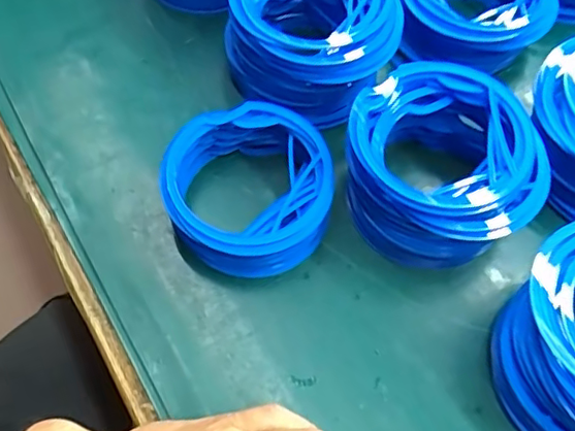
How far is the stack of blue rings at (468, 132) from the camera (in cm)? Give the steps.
Edge pixels: (448, 62), (448, 267)
Actual size ≈ 12.0 cm
Size in the image = 267 - 62 = 205 px
Focal length ≈ 600 px
Depth = focal length × actual size / size in the image = 600 × 12.0 / 205 = 35.1 cm
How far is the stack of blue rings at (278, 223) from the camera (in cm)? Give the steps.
Edge pixels: (250, 100), (250, 278)
Actual size ≈ 10.6 cm
Size in the image = 278 - 100 = 178 px
Depth = focal length × actual size / size in the image = 600 × 10.6 / 178 = 35.7 cm
